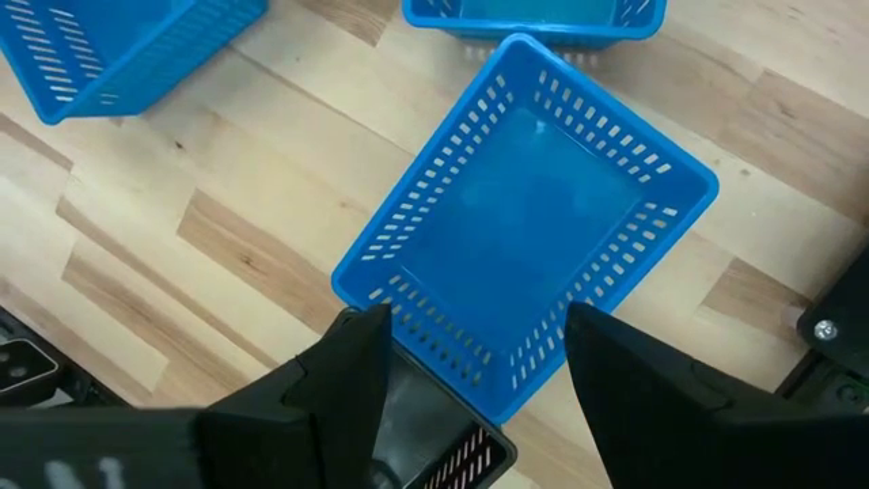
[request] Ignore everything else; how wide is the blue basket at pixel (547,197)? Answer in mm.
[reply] About 152 mm.
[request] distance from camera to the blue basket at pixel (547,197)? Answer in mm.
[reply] Estimated at 254 mm.
